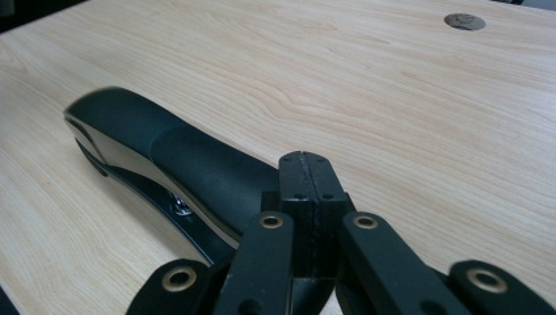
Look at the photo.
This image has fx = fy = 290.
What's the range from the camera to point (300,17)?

I'd say 407mm.

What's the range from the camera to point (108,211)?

I'd estimate 213mm.

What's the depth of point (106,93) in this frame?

It's roughly 202mm from the lens.

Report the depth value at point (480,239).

Maybe 186mm.

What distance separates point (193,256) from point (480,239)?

Roughly 190mm in a straight line.

